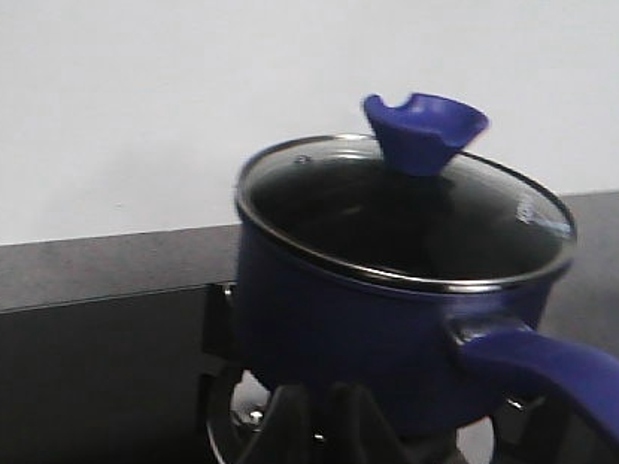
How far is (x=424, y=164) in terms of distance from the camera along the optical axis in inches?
13.32

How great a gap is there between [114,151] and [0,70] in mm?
98

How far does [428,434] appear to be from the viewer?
0.341 meters

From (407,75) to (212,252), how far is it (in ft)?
0.759

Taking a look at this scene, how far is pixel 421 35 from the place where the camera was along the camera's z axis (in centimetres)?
63.0

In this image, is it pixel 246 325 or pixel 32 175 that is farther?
pixel 32 175

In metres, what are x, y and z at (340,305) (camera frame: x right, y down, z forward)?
(0.013, 0.031, 0.308)

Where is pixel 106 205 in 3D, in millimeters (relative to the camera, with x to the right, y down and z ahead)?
(-161, -21, 587)

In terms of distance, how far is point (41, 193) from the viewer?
1.837ft

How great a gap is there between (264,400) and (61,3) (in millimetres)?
297

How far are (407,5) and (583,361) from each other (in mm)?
431

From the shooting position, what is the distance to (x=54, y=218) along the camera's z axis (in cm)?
57.4

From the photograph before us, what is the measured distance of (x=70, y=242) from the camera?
0.580 m

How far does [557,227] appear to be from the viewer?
1.161 ft

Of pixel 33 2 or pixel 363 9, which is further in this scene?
pixel 363 9

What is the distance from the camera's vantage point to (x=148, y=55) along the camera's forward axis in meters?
0.542

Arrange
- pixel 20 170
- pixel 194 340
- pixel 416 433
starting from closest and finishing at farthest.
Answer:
pixel 416 433
pixel 194 340
pixel 20 170

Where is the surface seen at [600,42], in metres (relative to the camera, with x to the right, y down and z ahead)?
(0.285, -0.185, 0.718)

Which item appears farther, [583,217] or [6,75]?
[583,217]

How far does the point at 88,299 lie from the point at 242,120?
0.188 m

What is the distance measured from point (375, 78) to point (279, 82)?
89 mm

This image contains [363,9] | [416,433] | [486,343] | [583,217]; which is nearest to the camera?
[486,343]

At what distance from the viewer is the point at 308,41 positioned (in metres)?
0.589
